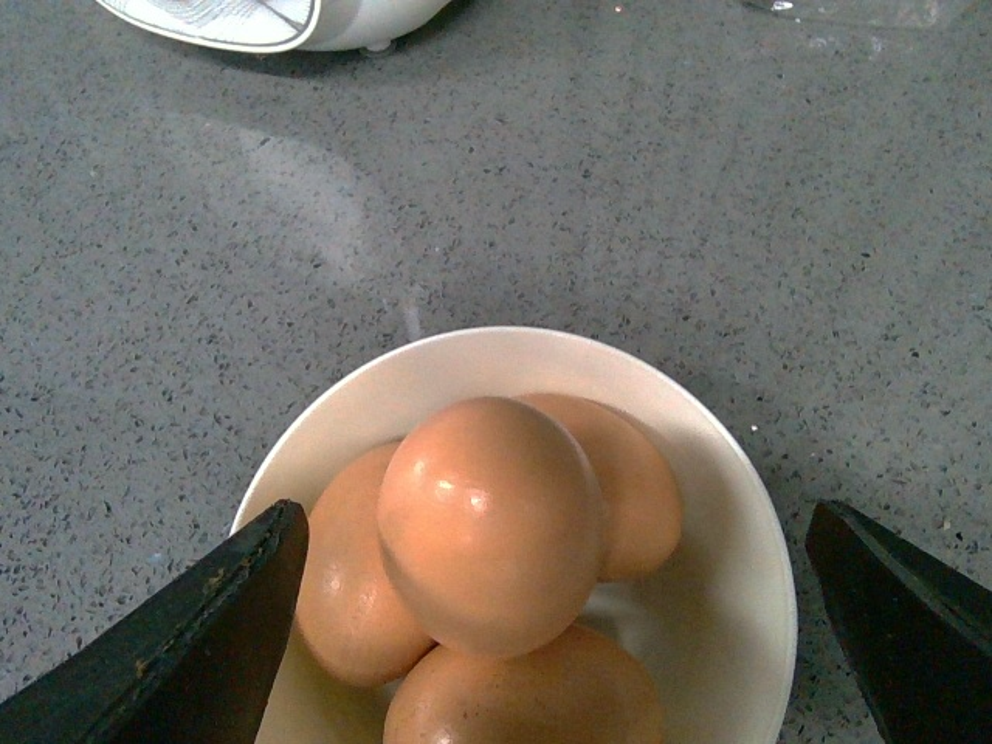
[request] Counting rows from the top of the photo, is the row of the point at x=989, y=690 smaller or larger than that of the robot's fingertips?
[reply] larger
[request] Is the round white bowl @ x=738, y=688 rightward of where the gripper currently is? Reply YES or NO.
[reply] YES
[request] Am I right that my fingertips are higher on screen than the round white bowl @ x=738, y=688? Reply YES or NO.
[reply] YES
